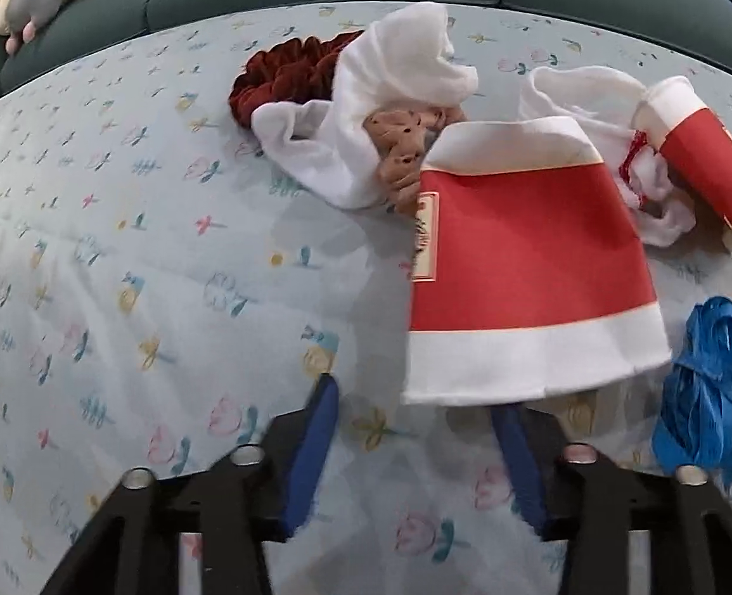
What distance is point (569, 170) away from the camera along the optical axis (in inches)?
4.06

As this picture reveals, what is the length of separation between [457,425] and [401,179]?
0.093 metres

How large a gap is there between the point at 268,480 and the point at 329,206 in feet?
0.397

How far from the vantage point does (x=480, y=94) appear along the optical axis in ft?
0.637

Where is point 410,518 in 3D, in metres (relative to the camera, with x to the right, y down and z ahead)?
(0.013, 0.074, 0.115)

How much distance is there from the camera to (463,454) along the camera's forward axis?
0.122 m

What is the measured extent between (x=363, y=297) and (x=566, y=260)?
7.6 centimetres

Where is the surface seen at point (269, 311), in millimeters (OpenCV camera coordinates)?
(-38, 6, 150)

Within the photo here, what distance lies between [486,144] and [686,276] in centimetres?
12.2

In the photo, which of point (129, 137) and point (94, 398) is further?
point (129, 137)

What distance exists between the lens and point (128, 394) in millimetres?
140

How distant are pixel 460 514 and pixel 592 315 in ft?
0.255

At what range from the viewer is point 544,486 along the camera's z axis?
68mm

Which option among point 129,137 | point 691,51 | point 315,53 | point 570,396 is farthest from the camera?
point 691,51

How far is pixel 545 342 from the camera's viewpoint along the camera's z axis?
10.2 cm

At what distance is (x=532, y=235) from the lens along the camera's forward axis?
0.108 meters

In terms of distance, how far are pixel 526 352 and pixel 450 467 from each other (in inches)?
1.93

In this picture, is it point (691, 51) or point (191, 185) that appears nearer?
point (191, 185)

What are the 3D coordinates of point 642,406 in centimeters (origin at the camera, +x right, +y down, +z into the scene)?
(10.4, 4.4, 11.8)

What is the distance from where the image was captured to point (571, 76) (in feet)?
0.477

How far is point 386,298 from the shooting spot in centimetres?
14.8

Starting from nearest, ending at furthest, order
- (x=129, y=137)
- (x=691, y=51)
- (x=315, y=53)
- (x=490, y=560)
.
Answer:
(x=490, y=560), (x=315, y=53), (x=129, y=137), (x=691, y=51)
